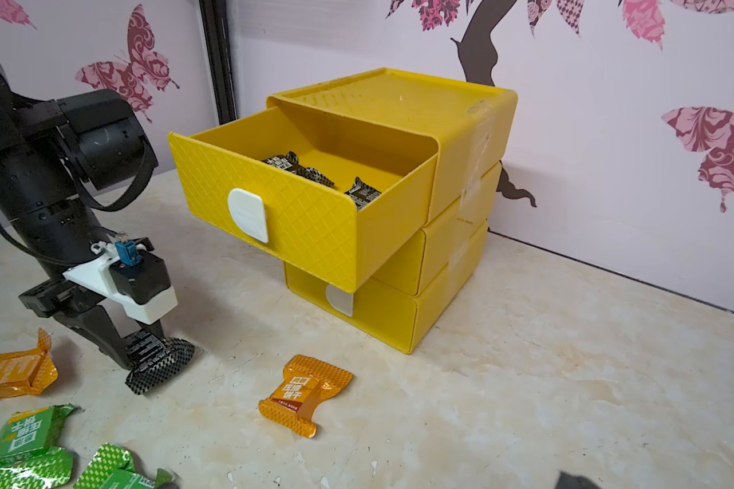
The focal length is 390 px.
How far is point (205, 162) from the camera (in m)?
0.291
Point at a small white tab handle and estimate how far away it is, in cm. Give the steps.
Position in the image: (245, 204)
Opposite edges: (243, 190), (250, 236)
Apparent span = √((250 - 243)² + (236 - 190)²) = 47 px
Physical span ≈ 3.2 cm
Distance from the camera = focal length · physical span / apparent span = 390 · 3.2 / 47 = 26.6 cm
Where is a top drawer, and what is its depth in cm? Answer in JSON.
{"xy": [337, 240], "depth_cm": 24.9}
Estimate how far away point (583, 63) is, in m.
0.539
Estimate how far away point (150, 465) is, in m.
0.321
